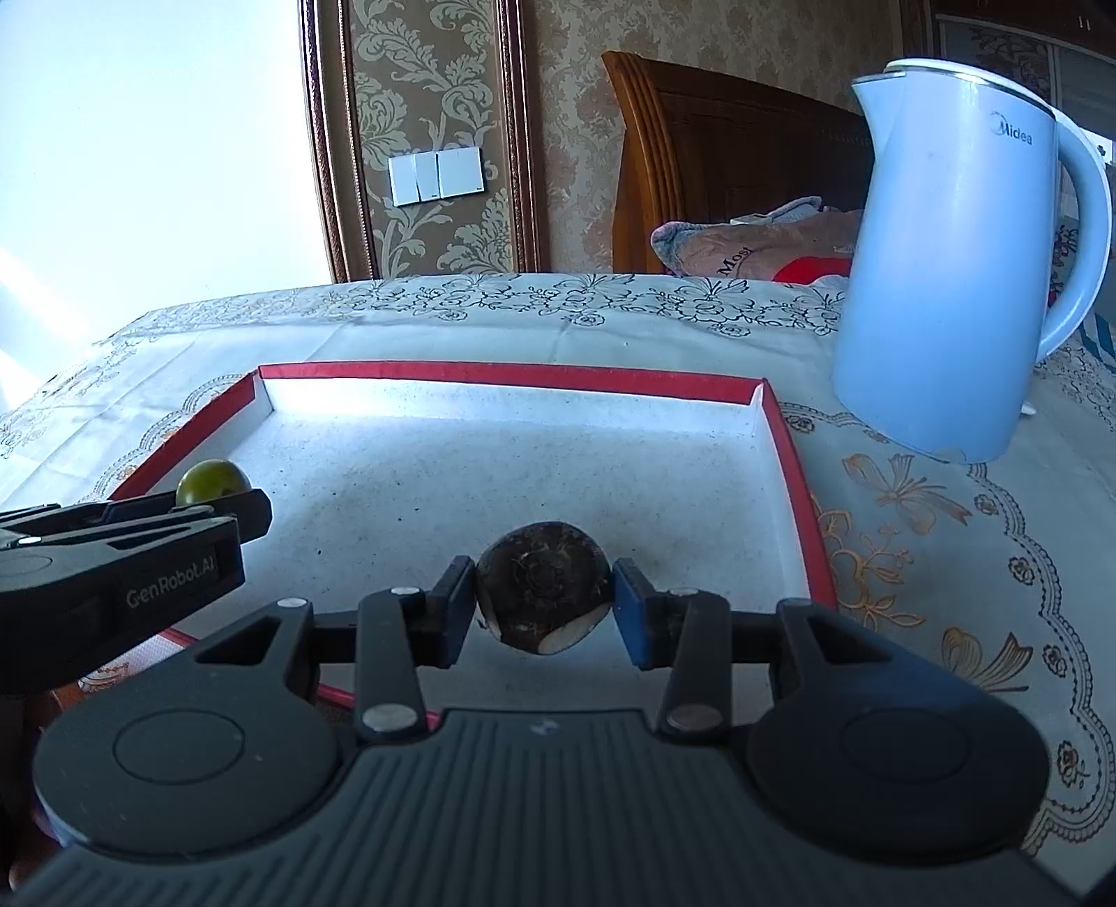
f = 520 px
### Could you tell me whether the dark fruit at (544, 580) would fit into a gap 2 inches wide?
Yes.

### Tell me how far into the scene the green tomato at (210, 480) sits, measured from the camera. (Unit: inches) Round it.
Somewhere near 7 inches.

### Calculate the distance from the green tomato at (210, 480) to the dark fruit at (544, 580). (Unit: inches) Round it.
~5 inches

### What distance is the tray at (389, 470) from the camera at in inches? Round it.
The tray at (389, 470) sits about 10 inches away.

